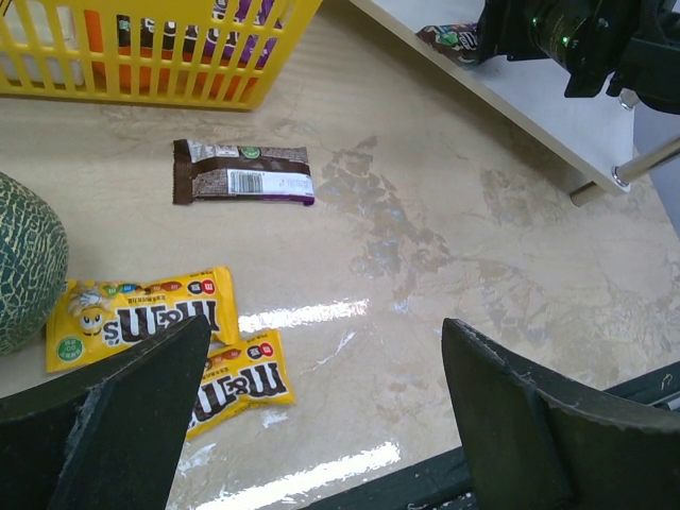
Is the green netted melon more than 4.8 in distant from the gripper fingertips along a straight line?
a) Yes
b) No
a) Yes
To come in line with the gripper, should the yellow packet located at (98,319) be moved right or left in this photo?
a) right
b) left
a) right
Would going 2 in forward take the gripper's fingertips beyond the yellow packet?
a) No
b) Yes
a) No
